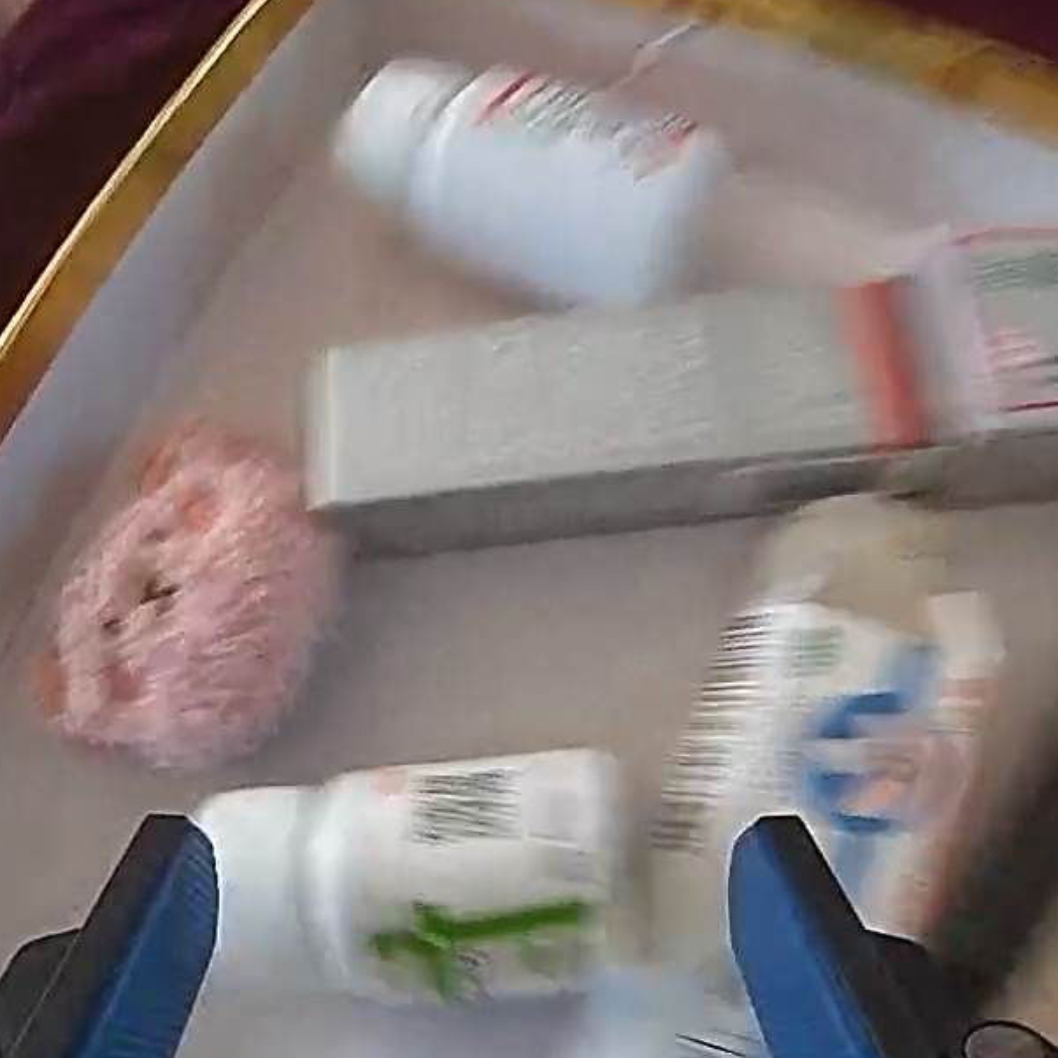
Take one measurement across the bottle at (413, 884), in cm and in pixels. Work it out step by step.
True size ≈ 3.1 cm
Opposite edges: (402, 765), (425, 1006)
Apparent size = √((425 − 402)² + (1006 − 765)²) = 242 px
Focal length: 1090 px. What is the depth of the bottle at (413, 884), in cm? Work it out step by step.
Distance from the camera = focal length × true size / apparent size = 1090 × 3.1 / 242 = 14.0 cm
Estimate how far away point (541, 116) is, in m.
0.154
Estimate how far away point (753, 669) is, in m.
0.146
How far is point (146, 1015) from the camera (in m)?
0.091
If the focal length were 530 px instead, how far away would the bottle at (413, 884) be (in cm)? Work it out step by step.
Distance from the camera = focal length × true size / apparent size = 530 × 3.1 / 242 = 6.8 cm
